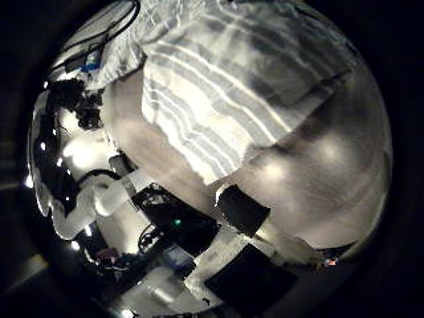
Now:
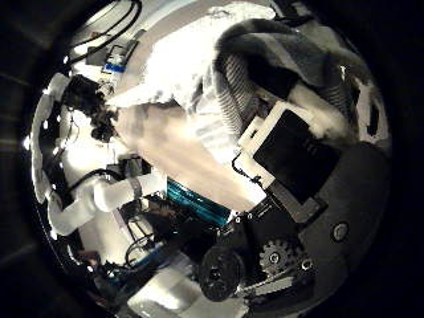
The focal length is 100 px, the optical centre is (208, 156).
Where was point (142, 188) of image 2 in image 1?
[135, 187]
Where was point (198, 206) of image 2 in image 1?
hidden
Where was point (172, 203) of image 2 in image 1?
[168, 193]
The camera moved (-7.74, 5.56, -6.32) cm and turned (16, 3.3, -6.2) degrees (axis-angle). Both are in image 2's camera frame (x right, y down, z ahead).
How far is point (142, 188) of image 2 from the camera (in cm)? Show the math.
In image 1: (135, 187)
Lens distortion: too large to triangulate
Depth by eye ≈ 36.8 cm
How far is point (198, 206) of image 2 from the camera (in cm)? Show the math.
In image 1: hidden, so can't triangulate
Depth by eye ≈ 38.7 cm
